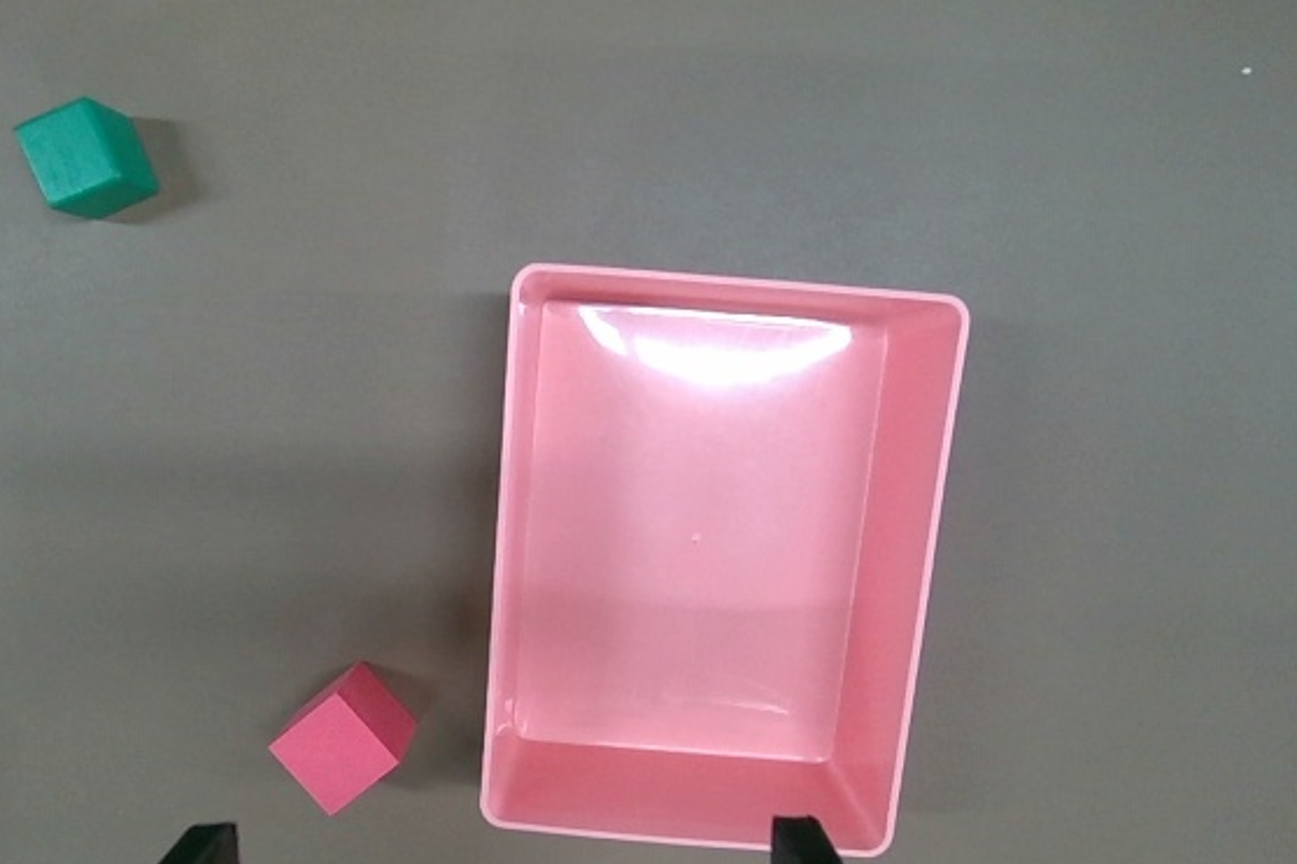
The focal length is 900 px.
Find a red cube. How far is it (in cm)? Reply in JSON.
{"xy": [341, 737], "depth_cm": 56.0}
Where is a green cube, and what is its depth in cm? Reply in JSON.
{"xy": [87, 157], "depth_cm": 51.8}
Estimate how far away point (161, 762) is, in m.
0.636
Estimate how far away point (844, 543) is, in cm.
58.7
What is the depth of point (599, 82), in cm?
54.5
